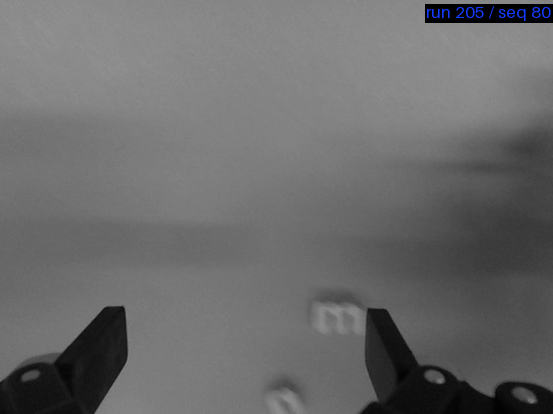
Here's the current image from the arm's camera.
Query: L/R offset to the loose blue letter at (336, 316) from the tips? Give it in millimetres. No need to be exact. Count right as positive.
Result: +61
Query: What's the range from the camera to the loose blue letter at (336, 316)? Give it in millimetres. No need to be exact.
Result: 317
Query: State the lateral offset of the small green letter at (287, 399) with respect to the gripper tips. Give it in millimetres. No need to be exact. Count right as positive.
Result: +23
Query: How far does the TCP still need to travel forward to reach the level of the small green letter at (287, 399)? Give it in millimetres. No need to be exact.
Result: 159
